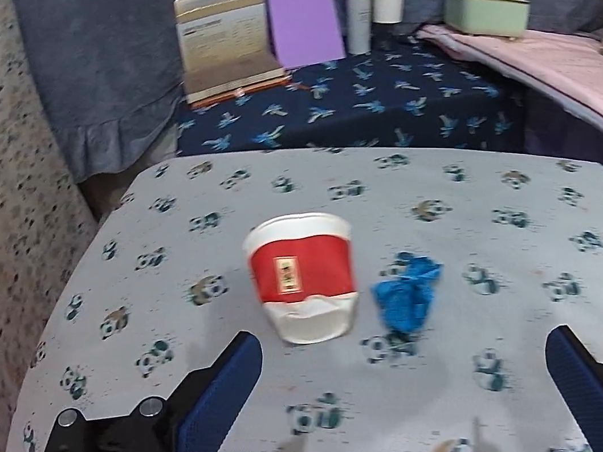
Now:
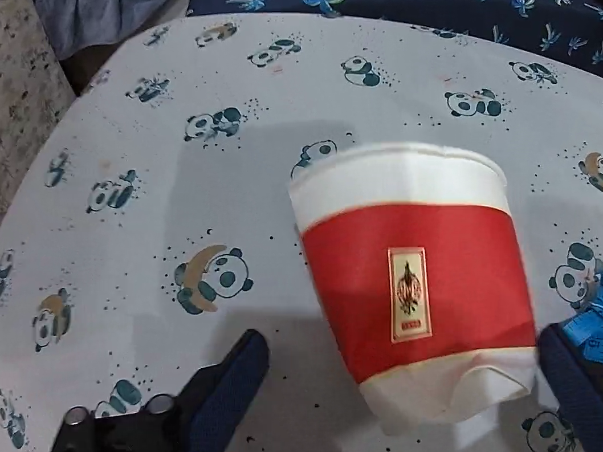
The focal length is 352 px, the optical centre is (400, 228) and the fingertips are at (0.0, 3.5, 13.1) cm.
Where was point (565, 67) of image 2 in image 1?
[420, 150]
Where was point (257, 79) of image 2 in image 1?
[226, 196]
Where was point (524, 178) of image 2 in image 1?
[369, 224]
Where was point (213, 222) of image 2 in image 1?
[207, 266]
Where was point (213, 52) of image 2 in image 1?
[199, 181]
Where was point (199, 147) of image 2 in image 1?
[198, 234]
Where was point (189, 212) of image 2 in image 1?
[195, 264]
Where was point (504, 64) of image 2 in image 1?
[371, 162]
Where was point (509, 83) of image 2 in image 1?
[371, 173]
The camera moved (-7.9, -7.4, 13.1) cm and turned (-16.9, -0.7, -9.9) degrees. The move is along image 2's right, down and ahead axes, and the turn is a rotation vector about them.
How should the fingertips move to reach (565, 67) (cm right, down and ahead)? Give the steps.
Match in image 1: (420, 150)
Lens distortion: too large to triangulate
Depth ≈ 23.8 cm
Right of the camera ≈ 13.2 cm
Down from the camera ≈ -12.9 cm
From the fingertips = (right, down, depth) - fingertips = (13.2, -12.9, 23.8) - (0.0, 3.5, 13.1) = (13.2, -16.4, 10.7) cm
Between the fingers? no
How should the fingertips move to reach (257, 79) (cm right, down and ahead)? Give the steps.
Match in image 1: (226, 196)
Lens distortion: too large to triangulate
Depth ≈ 19.0 cm
Right of the camera ≈ -8.8 cm
Down from the camera ≈ -9.2 cm
From the fingertips = (right, down, depth) - fingertips = (-8.8, -9.2, 19.0) - (0.0, 3.5, 13.1) = (-8.8, -12.7, 5.9) cm
Between the fingers? no
